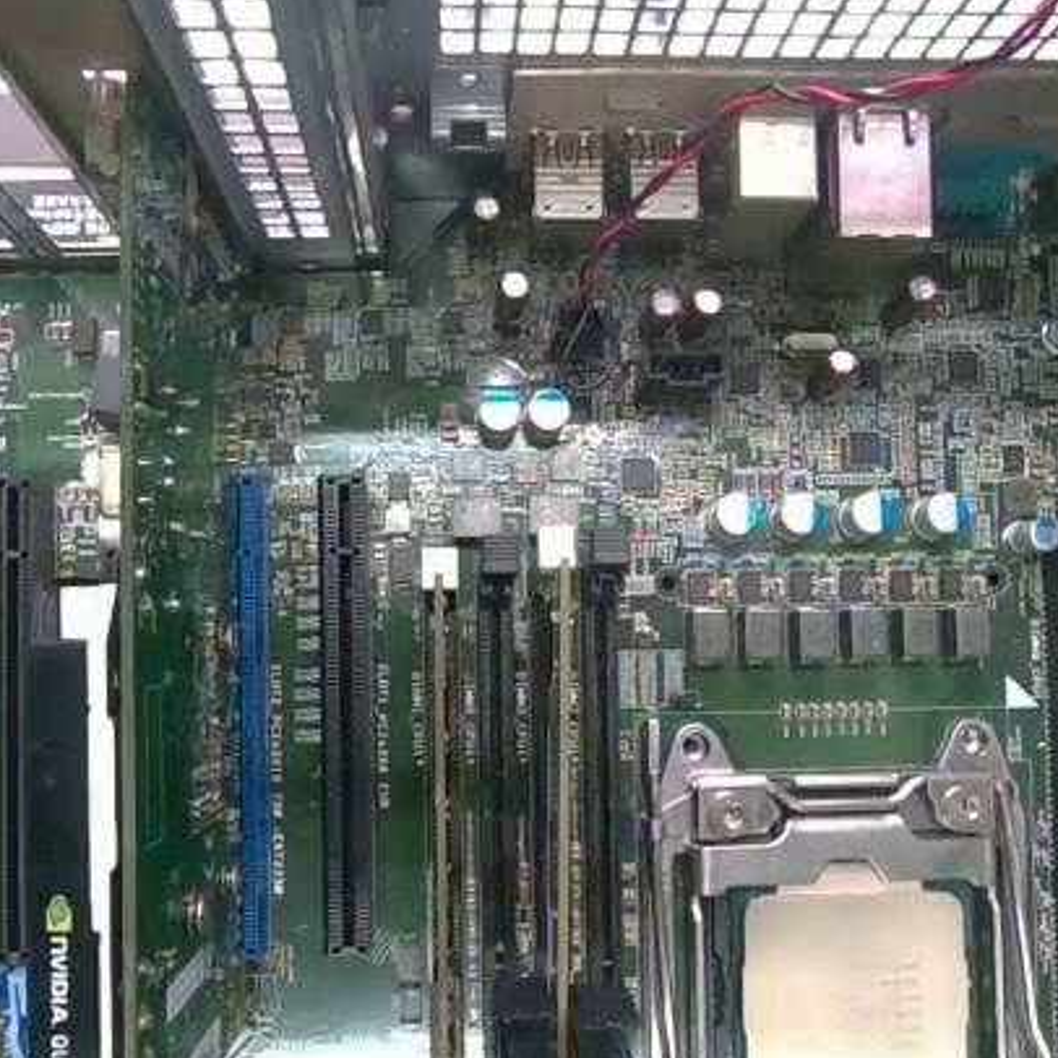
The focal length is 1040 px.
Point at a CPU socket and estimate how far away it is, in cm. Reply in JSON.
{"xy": [848, 965], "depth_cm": 19.5}
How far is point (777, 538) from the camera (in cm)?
20.4
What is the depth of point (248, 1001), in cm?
19.6
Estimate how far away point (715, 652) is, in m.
0.20
